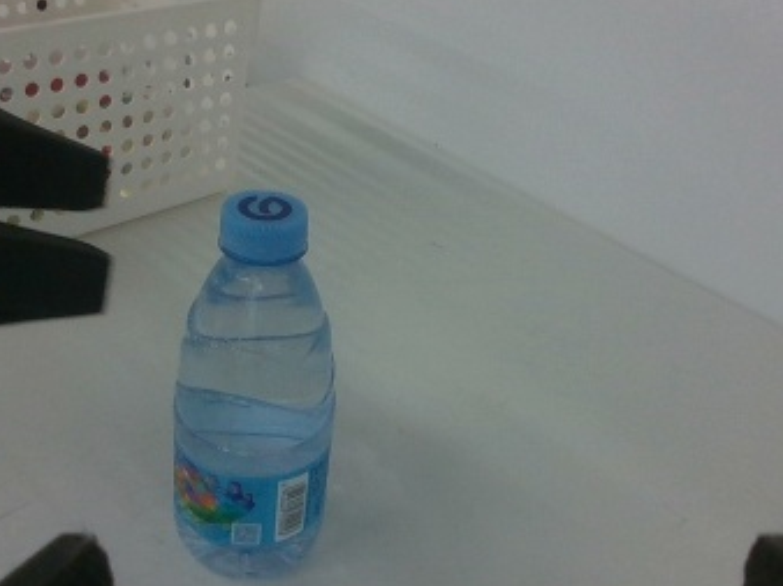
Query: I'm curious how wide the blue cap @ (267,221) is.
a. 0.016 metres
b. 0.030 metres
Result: b
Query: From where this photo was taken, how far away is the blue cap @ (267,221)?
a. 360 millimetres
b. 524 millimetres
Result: a
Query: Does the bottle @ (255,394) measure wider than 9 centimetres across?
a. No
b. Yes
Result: a
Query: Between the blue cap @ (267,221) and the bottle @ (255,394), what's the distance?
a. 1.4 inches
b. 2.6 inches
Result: b
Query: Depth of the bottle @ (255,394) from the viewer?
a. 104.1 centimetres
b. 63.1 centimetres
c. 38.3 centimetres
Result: c
